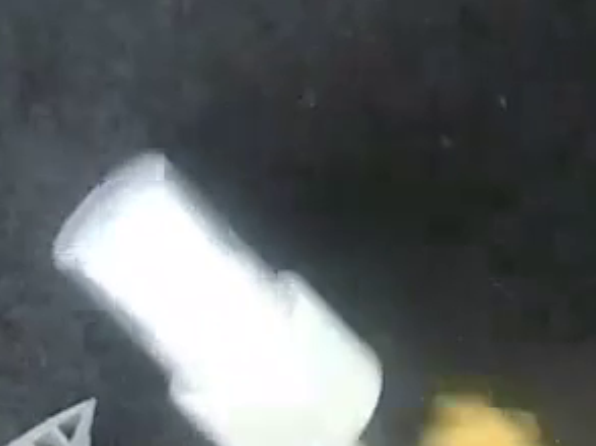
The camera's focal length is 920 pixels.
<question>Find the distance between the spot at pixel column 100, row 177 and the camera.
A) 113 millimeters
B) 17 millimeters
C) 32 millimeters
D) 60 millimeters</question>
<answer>A)</answer>
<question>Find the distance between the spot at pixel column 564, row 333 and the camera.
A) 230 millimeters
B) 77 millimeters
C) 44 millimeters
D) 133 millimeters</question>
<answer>D)</answer>
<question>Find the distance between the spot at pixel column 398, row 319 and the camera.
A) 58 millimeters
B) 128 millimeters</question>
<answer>B)</answer>
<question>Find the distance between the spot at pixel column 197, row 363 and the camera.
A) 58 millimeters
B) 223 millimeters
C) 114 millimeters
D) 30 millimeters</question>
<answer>C)</answer>
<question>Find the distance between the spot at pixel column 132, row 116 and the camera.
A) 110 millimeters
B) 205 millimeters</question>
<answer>A)</answer>
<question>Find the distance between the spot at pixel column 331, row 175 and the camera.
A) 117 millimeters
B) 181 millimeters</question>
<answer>A)</answer>
